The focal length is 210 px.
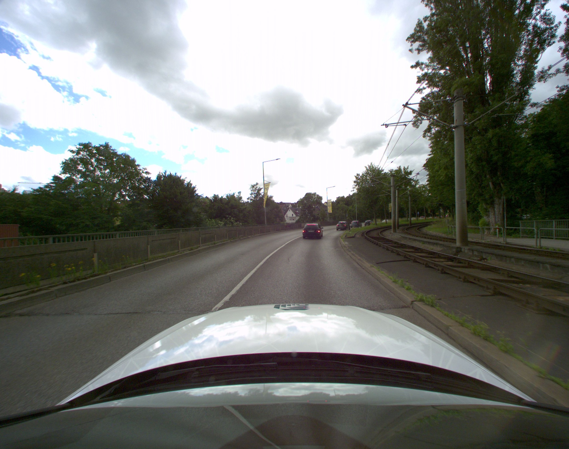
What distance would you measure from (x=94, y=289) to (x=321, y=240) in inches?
613

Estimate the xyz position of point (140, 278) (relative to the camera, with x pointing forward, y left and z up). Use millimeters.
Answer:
(5903, 4101, -1521)

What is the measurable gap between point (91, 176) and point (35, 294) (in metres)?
26.7

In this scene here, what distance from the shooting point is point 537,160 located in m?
14.9

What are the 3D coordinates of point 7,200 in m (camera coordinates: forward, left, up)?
(20.69, 27.30, 2.18)

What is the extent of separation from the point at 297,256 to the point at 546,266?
7.61 m

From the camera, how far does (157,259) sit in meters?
8.00

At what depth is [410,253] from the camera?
8772 mm

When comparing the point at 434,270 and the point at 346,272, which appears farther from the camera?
the point at 346,272

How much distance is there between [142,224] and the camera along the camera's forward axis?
76.2 ft

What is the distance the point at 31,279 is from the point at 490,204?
2720cm

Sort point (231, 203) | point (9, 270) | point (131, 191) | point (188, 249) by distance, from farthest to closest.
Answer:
point (231, 203) → point (131, 191) → point (188, 249) → point (9, 270)

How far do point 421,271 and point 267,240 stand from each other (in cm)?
1341

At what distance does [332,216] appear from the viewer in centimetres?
7535

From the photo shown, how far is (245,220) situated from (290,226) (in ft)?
26.5

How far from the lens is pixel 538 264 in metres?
5.79

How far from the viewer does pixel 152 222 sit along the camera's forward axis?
23946mm

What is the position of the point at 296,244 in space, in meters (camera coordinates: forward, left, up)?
(15.46, -0.55, -1.49)

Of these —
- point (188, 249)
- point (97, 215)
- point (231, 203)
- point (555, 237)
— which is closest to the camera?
point (188, 249)

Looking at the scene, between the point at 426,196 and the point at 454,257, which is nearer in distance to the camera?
the point at 454,257

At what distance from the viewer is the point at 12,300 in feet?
12.3

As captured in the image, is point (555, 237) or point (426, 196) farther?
point (426, 196)

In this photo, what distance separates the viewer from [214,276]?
626cm
